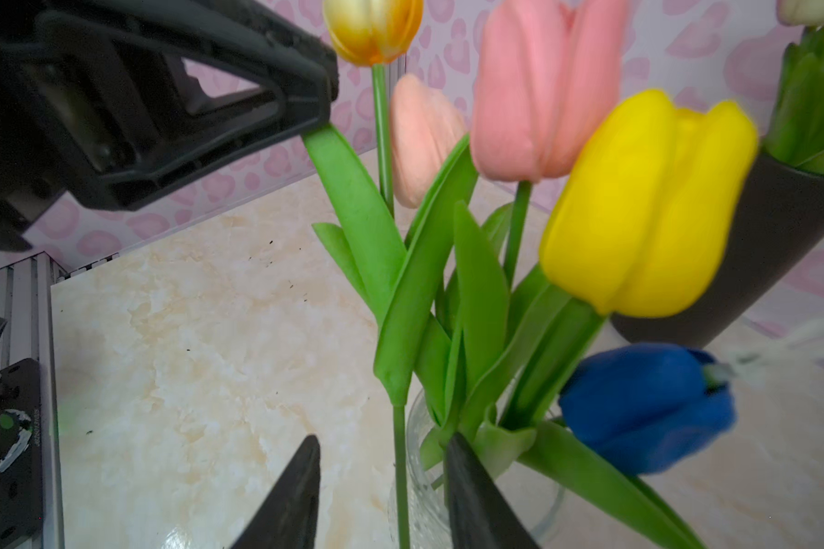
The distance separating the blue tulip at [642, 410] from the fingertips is 7.3 cm.
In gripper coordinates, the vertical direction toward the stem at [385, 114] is up.
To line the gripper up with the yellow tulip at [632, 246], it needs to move 5.1 cm right.
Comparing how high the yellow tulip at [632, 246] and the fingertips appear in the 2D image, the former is higher.
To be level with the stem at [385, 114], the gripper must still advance 5.9 cm.
